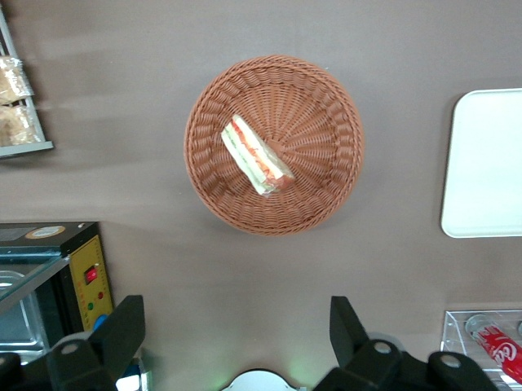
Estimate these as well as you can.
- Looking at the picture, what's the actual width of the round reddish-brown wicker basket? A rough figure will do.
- About 29 cm across.
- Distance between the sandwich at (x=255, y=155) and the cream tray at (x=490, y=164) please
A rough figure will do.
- It's about 42 cm.
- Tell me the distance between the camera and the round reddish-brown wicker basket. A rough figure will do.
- Its depth is about 53 cm.
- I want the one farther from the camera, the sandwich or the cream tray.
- The cream tray sits farther back.
